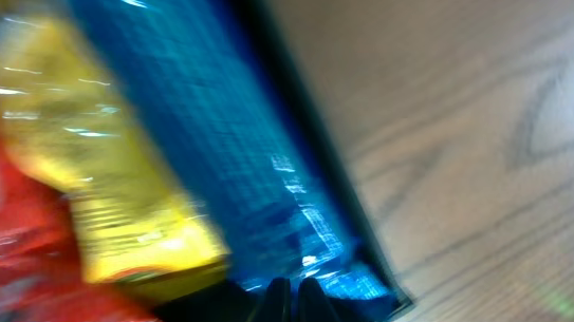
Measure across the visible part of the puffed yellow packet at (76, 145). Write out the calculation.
Actual size ≈ 11.6 cm
Edge pixels: (0, 32), (177, 296)
Size in pixels = √((177 - 0)² + (296 - 32)²) = 318 px
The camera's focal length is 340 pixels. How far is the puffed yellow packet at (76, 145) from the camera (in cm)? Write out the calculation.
Depth = focal length × actual size / size in pixels = 340 × 11.6 / 318 = 12.4 cm
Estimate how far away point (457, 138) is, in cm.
18.9
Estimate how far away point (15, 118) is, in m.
0.11
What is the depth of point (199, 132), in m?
0.09
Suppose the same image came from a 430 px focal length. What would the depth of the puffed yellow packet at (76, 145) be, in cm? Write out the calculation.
Depth = focal length × actual size / size in pixels = 430 × 11.6 / 318 = 15.7 cm
